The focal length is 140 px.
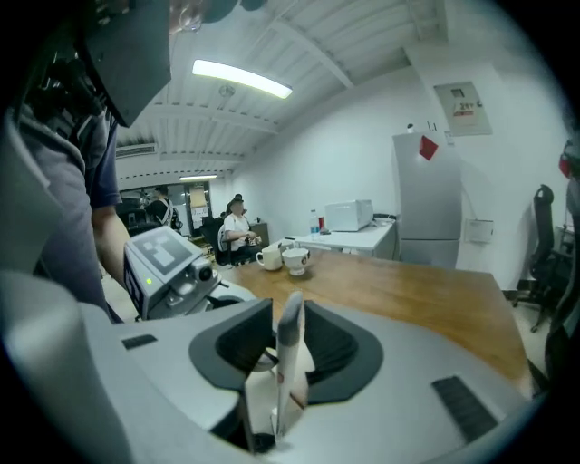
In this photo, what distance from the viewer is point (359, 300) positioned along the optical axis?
0.343 meters

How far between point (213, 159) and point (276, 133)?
2061 mm

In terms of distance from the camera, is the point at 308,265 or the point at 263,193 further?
the point at 263,193

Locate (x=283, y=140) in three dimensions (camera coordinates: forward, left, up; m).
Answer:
(2.618, 0.123, 1.944)

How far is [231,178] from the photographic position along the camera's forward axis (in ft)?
16.178

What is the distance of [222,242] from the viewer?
181.7 centimetres

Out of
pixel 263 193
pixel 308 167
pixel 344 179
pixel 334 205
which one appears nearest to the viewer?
pixel 334 205

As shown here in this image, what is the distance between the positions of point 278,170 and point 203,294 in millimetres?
3091

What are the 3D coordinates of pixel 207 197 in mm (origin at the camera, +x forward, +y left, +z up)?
(4492, 2982, 1229)

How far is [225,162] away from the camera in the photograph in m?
4.153

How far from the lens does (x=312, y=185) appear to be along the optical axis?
2.319 meters

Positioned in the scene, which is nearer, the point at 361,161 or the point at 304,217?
the point at 361,161

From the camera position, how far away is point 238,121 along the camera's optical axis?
204.8 centimetres

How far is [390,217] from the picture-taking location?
4.571 feet

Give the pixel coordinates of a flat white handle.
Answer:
(286, 380)

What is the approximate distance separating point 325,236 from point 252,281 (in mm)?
716

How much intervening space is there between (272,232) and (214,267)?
1616 millimetres

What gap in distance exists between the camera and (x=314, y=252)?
0.815 meters
